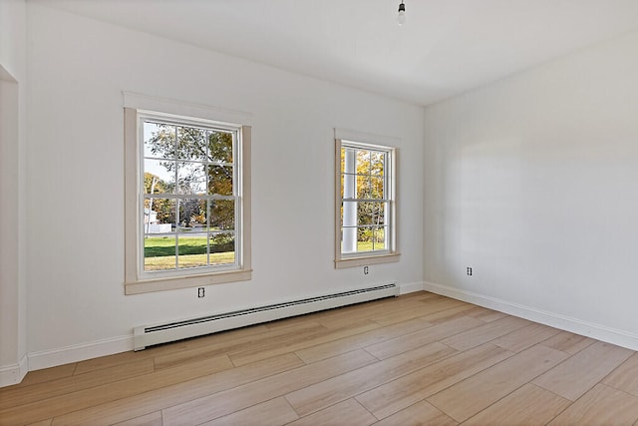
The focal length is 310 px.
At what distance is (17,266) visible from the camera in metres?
2.28

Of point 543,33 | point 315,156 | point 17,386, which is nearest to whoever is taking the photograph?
point 17,386

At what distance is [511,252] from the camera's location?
12.5 ft

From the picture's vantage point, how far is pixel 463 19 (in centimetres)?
269

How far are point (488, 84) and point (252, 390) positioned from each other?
14.3ft

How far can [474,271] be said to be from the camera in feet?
13.9

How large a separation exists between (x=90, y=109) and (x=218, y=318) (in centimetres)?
225

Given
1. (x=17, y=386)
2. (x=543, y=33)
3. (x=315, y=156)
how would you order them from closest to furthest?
1. (x=17, y=386)
2. (x=543, y=33)
3. (x=315, y=156)

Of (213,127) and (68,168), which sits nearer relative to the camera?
(68,168)

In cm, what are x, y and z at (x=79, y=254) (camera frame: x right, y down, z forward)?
(-204, 36, 264)

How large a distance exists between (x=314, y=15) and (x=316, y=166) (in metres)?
1.66

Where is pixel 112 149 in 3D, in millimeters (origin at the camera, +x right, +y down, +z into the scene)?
(-1843, -568, 2766)

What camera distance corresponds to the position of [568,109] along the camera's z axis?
3299 millimetres

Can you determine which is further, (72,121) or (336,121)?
(336,121)

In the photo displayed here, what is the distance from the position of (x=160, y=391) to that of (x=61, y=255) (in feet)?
4.65

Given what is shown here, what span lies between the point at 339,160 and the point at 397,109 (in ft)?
4.53

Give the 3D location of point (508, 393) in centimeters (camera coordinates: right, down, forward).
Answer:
(132, 125, 215)

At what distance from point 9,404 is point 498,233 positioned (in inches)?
190

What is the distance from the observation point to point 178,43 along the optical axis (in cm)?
305

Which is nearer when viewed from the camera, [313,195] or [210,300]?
[210,300]

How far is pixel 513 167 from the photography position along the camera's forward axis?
378cm

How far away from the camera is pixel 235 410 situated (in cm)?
197

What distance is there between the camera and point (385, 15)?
2643mm
